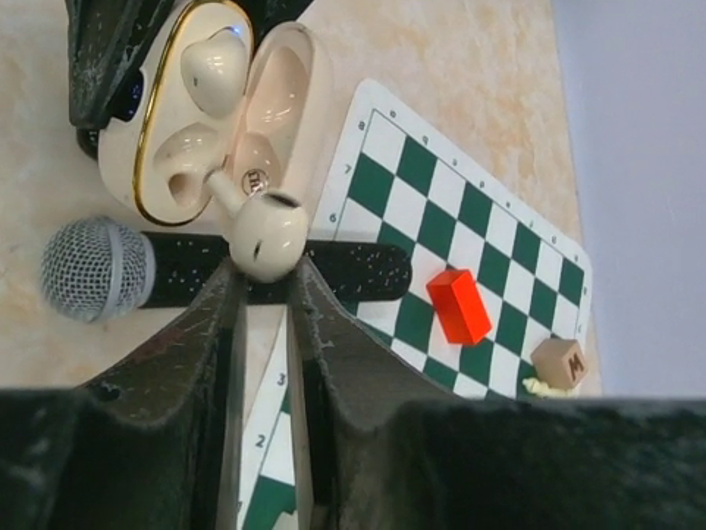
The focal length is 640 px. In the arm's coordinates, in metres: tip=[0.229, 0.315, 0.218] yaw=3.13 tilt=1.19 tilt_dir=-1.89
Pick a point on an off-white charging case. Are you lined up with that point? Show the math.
Off-white charging case: pixel (162, 149)
Going straight down, the gripper lands at: (17, 295)
Gap right in the picture ~ -0.027 m (measured parallel to the ground, though from here the point appears right of the landing spot)
Gap up in the picture ~ 0.025 m
Picture right, in the arm's axes = (cos(yaw), sin(yaw)) = (cos(3.13), sin(3.13)) = (-1.000, 0.012)
Picture up, in the arm's axes = (-sin(yaw), cos(yaw)) = (-0.012, -1.000)
Move = gap right * picture right + gap up * picture up = -0.027 * (-1.000, 0.012) + 0.025 * (-0.012, -1.000) = (0.027, -0.025) m
Goal = tip + move = (0.229, 0.315) + (0.027, -0.025) = (0.256, 0.290) m
Length of the move = sqrt(0.027**2 + (-0.025)**2) = 0.037 m
Lined up (within 0.02 m)? 0.037 >= 0.02, so no
